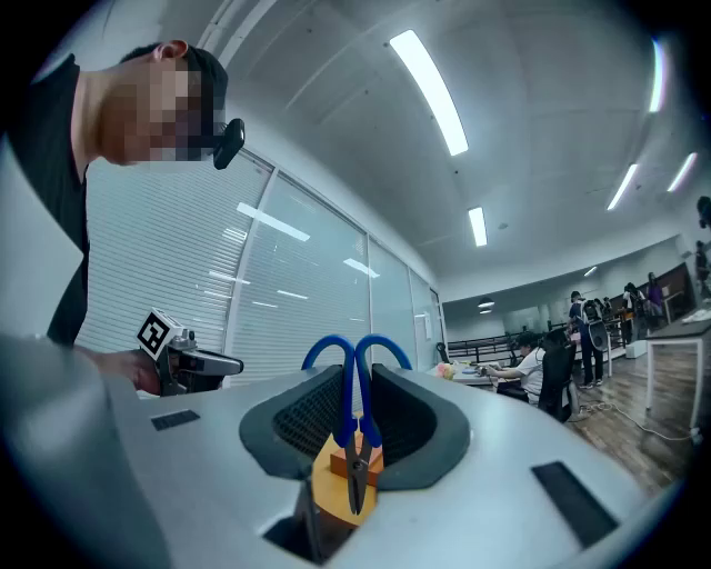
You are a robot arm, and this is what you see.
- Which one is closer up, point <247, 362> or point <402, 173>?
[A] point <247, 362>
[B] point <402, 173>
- A
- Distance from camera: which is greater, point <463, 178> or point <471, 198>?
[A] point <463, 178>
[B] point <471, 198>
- B
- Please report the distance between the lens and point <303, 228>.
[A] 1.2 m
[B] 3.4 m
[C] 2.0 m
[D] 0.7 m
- A
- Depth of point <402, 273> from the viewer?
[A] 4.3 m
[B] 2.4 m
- B
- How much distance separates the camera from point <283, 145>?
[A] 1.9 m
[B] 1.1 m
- B
